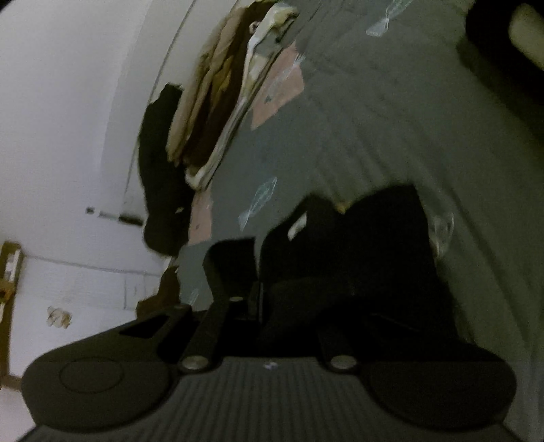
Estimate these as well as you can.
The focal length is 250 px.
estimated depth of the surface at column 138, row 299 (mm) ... 1990
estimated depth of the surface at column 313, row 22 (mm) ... 512
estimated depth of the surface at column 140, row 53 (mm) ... 736
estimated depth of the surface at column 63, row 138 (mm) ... 917
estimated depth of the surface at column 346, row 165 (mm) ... 393
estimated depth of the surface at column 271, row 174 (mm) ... 589
